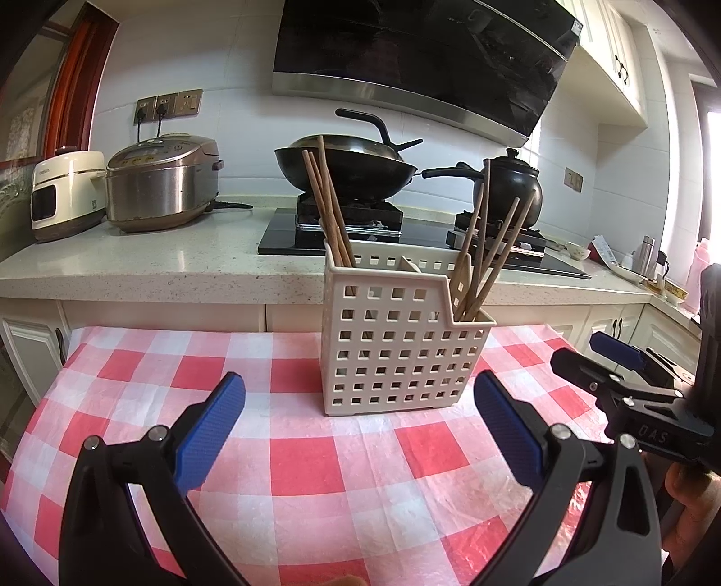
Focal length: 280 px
Q: Give an estimate of the distance between pixel (394, 300) and pixel (467, 241). Use centimeters. A rough figure will do. Number only.
A: 13
Q: For this image, is the camera closer to pixel (518, 307) or not, when compared with pixel (394, 300)?
A: No.
Q: Depth to pixel (467, 241), please. Use centimeters. A rough figure will do. Number only.
A: 27
Q: Estimate how far from the lens pixel (304, 232) is. Use centimeters. A rough figure will do. Number only.
A: 48
Q: I'm wondering how far pixel (402, 336) is from pixel (515, 494). Use centimeters. A rough figure will do. Number only.
A: 18
